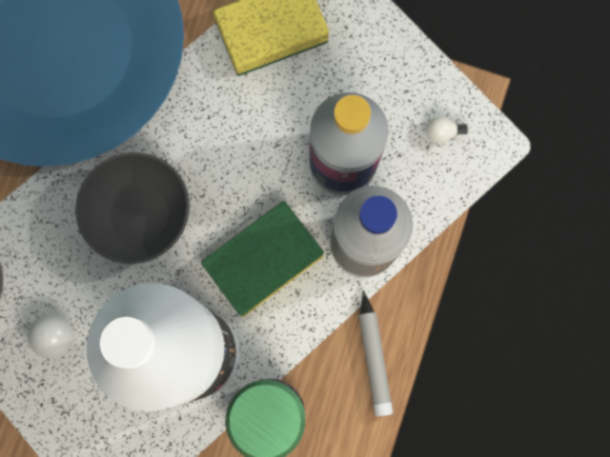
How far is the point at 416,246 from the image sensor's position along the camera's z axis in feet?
2.64

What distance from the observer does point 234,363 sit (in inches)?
29.44

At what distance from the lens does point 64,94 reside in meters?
0.83

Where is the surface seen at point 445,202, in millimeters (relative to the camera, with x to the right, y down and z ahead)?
(142, -26, 813)

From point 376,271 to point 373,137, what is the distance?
0.448ft

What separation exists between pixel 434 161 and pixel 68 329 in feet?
1.30

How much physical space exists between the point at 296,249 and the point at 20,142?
299mm

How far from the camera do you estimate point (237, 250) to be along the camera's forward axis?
77.9cm

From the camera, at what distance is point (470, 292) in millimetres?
1595

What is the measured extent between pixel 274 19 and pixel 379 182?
0.20 metres

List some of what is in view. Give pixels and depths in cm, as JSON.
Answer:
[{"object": "can", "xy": [266, 419], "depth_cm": 65.6}]

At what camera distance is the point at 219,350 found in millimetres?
600

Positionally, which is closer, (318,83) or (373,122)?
(373,122)

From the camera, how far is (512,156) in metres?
0.82

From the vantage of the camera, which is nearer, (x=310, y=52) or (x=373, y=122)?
(x=373, y=122)

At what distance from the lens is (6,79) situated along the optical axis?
0.83m

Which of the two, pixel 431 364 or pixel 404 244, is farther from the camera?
pixel 431 364

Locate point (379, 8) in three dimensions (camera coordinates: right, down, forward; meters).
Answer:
(0.079, -0.233, 0.849)
